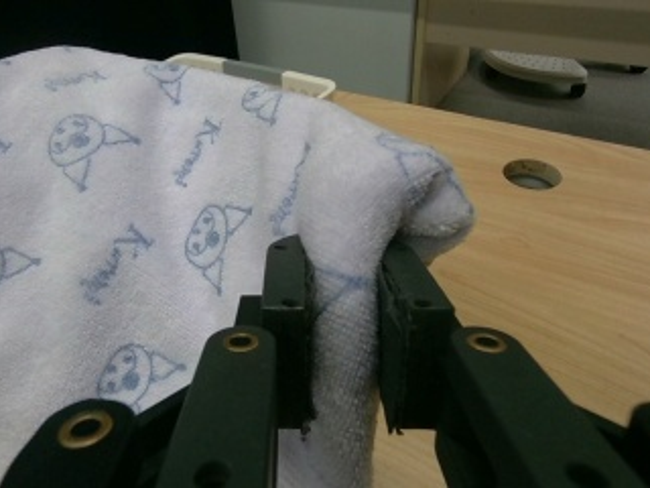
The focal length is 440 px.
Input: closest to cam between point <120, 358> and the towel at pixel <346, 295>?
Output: towel at pixel <346, 295>
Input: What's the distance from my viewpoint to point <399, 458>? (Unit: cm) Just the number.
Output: 23.3
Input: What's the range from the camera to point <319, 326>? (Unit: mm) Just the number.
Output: 86
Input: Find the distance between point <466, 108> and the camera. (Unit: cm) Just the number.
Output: 169.8
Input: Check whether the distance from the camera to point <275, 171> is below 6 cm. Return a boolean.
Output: False
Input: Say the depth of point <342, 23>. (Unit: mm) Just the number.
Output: 1453
